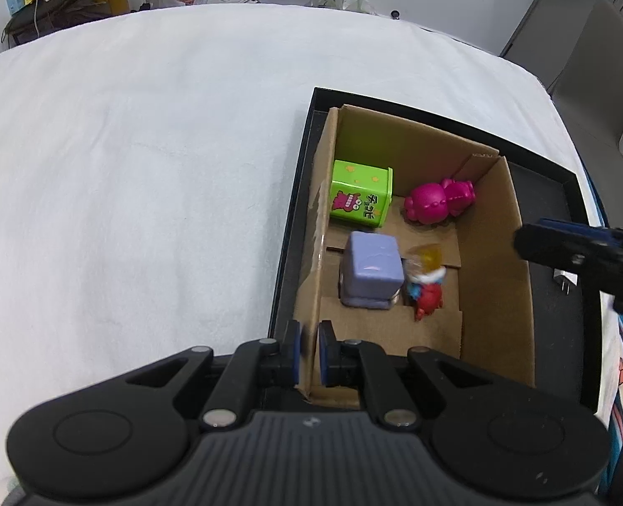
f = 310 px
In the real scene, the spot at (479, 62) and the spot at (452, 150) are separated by 44 cm, point to point.
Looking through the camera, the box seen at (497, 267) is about 22 cm away.
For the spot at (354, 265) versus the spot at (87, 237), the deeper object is the spot at (87, 237).
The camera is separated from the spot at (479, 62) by 48 cm.
